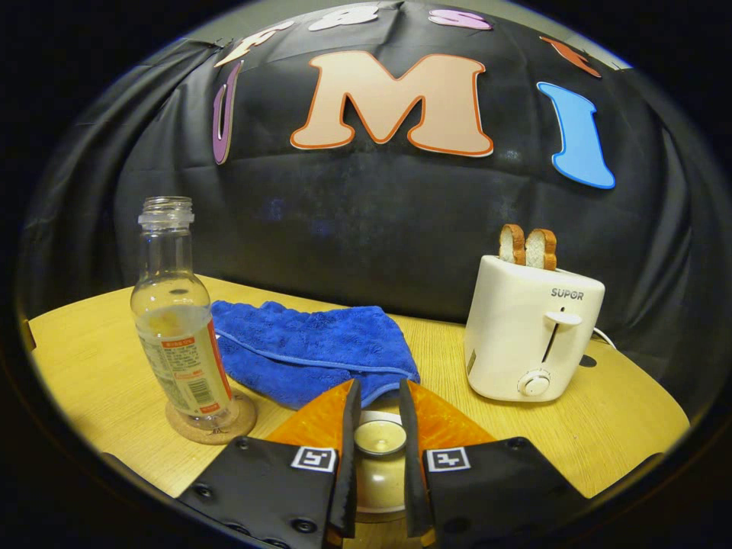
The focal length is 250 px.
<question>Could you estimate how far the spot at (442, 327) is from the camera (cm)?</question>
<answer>About 44.7 cm from the camera.</answer>
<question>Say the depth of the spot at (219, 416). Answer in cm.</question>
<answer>The depth is 14.3 cm.</answer>
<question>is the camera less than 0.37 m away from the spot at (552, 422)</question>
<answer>yes</answer>
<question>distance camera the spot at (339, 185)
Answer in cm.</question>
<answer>It's about 42.9 cm away.</answer>
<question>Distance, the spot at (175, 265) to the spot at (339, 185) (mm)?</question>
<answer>They're about 364 mm apart.</answer>
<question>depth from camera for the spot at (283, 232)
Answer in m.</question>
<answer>0.497 m.</answer>
